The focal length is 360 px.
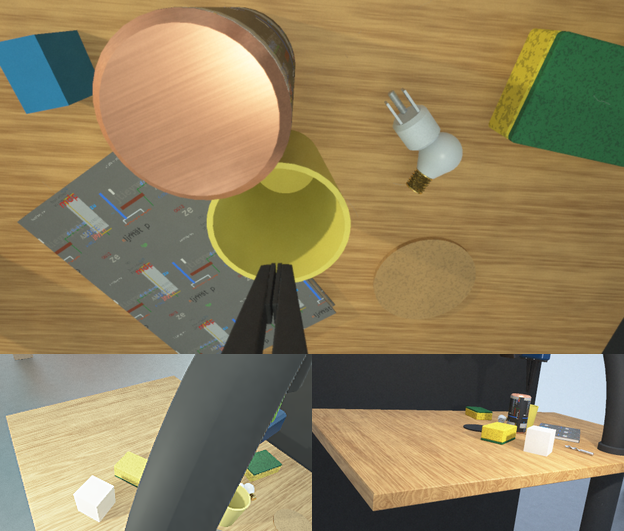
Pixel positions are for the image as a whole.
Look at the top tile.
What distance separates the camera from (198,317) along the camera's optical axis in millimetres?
306

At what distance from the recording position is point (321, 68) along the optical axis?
0.230 m

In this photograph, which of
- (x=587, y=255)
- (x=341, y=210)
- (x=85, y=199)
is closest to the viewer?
(x=341, y=210)

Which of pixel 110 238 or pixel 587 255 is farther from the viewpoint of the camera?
pixel 587 255

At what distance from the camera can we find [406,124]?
0.733 ft

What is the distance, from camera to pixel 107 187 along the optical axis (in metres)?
0.251

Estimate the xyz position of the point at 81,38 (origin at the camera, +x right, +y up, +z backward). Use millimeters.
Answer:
(-141, 84, -218)

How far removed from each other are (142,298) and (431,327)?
258 millimetres

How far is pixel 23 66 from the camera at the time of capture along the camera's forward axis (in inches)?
7.37

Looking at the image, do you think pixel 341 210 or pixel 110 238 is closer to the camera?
pixel 341 210

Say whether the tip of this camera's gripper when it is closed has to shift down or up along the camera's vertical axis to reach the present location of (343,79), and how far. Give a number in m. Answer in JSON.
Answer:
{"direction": "up", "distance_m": 0.101}

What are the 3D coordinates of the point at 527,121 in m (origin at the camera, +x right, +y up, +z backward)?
(0.130, 0.034, -0.215)

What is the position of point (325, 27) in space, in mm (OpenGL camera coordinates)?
(8, 92, -220)

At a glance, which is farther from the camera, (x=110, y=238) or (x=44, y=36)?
(x=110, y=238)

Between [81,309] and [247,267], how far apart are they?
212mm

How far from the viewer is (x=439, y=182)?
269 mm

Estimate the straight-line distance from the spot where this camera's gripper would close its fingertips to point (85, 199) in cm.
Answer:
18.9

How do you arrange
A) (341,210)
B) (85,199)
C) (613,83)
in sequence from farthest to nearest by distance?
(85,199), (613,83), (341,210)

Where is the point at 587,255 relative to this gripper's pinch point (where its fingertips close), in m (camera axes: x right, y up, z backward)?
(0.247, -0.030, -0.165)

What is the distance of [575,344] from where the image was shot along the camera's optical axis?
351 millimetres

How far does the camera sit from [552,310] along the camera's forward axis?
12.97 inches

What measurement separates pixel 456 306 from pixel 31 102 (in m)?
0.350

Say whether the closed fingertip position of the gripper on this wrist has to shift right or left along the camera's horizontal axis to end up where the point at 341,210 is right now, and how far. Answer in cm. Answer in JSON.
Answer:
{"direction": "right", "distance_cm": 2.8}

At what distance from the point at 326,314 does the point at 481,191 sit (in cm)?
16.4

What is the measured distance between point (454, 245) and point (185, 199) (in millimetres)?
213

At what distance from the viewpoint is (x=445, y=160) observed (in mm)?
230

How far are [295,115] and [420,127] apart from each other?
82 millimetres
